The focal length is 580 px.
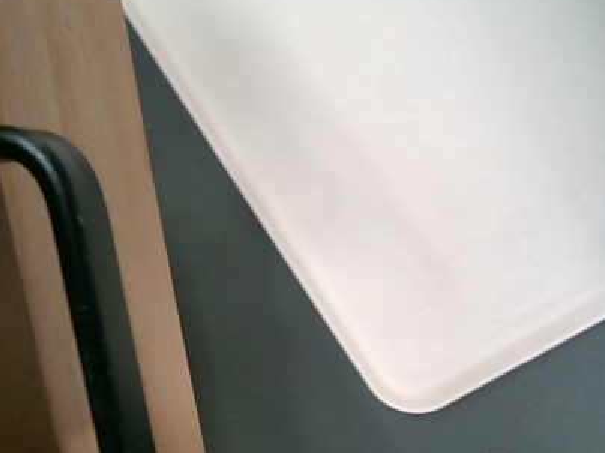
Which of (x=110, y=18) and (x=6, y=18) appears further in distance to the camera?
(x=110, y=18)

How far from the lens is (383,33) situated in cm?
36.7

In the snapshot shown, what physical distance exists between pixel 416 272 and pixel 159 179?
0.188 m

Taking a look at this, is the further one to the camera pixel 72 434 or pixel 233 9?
pixel 233 9

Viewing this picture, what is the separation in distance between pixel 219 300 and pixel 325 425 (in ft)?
0.379

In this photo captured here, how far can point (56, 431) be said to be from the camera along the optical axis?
164 millimetres

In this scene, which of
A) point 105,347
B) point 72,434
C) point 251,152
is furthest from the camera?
point 251,152

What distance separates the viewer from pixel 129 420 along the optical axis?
0.413 feet

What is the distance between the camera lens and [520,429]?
1.215 feet

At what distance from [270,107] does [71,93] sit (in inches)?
7.70

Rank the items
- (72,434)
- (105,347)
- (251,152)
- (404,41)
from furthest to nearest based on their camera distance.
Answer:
1. (251,152)
2. (404,41)
3. (72,434)
4. (105,347)

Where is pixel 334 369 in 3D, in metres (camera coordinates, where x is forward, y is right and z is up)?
(0.397, 0.022, -0.100)

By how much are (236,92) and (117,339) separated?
0.935ft

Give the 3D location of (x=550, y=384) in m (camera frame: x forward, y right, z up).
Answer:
(0.363, 0.163, -0.104)

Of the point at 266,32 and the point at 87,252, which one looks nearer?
the point at 87,252

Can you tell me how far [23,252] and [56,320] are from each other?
0.023 metres

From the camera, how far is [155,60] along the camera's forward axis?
404 mm

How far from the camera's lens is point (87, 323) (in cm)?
12.5

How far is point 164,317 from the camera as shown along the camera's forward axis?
0.730 feet

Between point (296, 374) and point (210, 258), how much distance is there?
10.1 cm

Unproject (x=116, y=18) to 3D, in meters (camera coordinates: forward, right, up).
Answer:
(0.248, -0.076, 0.085)

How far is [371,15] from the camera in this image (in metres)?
0.368

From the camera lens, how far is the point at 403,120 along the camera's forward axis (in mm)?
369
